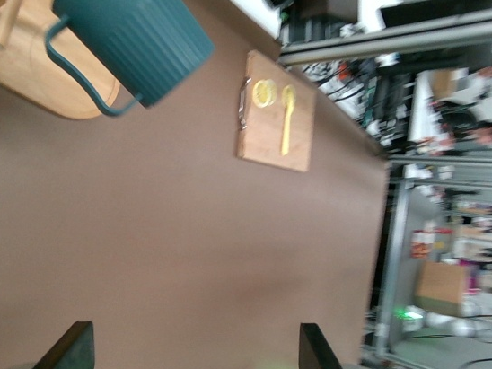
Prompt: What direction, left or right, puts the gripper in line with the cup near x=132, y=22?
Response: left

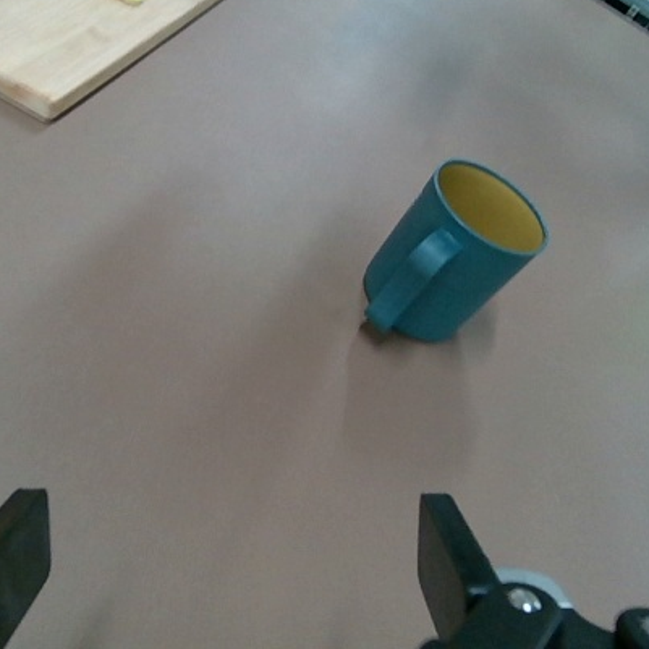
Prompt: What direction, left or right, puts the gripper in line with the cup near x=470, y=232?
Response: right

